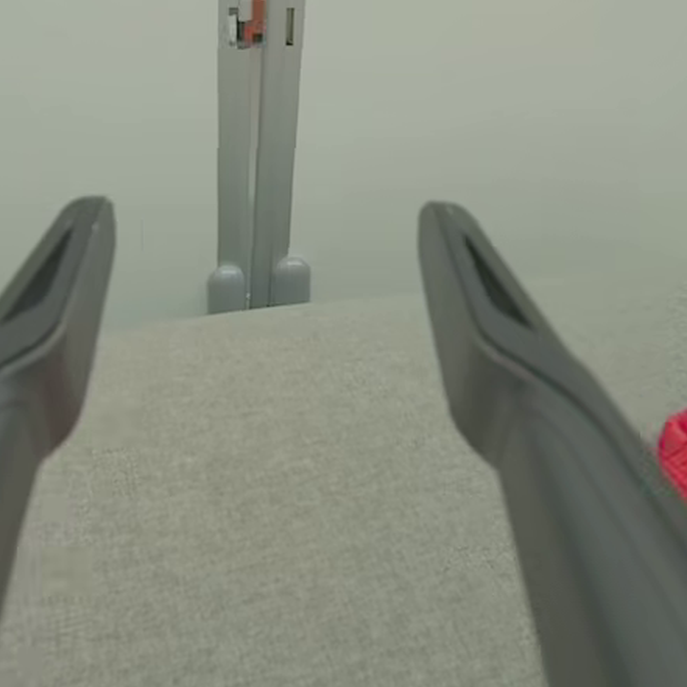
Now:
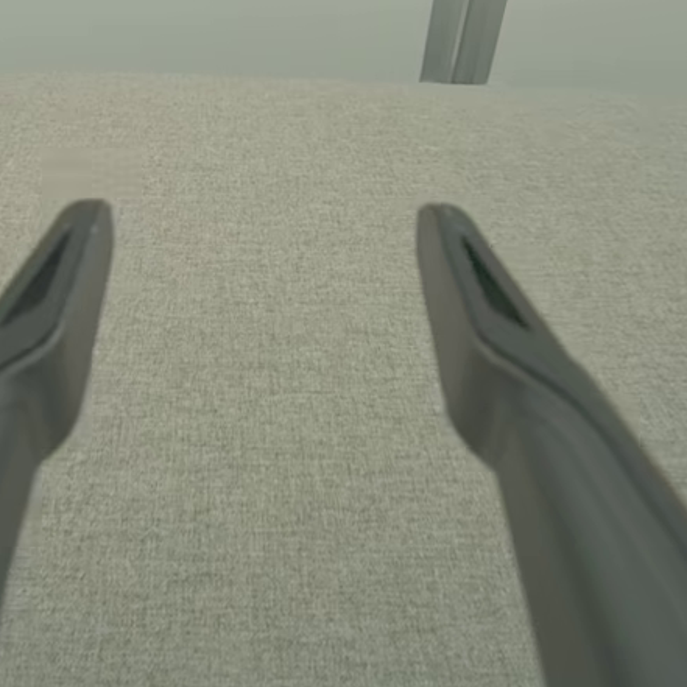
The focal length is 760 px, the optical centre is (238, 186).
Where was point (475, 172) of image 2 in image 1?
[240, 498]
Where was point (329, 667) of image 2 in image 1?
out of view
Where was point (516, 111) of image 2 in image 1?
[291, 372]
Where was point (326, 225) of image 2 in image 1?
[44, 649]
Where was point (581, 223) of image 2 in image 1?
[361, 566]
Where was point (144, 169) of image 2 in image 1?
out of view
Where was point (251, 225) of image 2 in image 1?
out of view
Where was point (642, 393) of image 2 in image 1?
out of view
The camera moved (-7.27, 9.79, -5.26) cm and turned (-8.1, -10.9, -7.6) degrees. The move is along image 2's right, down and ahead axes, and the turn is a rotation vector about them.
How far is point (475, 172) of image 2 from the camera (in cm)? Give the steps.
In image 1: (240, 498)
Lens distortion: small
With the camera's turn undone = (240, 498) rotated by (8.1, 10.9, 7.6) degrees = (349, 389)
Parallax in y = 389 - 172 = 217 px
Pixels from centre = 389 - 186 = 203 px
Depth = (focal length · move down - pixels from centre · move ahead) / parallax = (760 · 9.79 - 203 · (-5.26)) / 217 = (7440.4 - (-1067.78)) / 217 = 8508.18 / 217 = 39.2 cm
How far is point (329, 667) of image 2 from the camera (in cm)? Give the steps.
In image 1: out of view, so can't triangulate
Depth ≈ 19.2 cm
